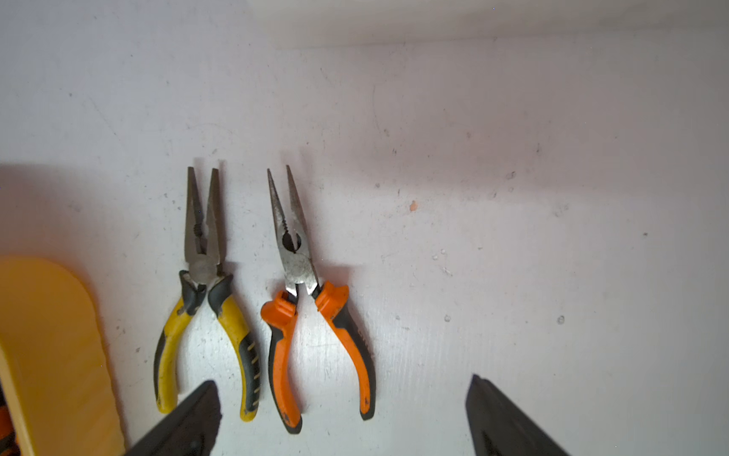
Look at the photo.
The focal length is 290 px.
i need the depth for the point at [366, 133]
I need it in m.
0.181 m.
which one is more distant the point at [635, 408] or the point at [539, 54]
The point at [635, 408].
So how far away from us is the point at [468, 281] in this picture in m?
0.197 m.
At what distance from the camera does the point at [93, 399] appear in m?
0.179 m.
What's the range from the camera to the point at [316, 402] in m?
0.208 m.
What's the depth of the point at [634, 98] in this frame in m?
0.184 m.
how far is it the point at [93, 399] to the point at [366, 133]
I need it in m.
0.243 m.
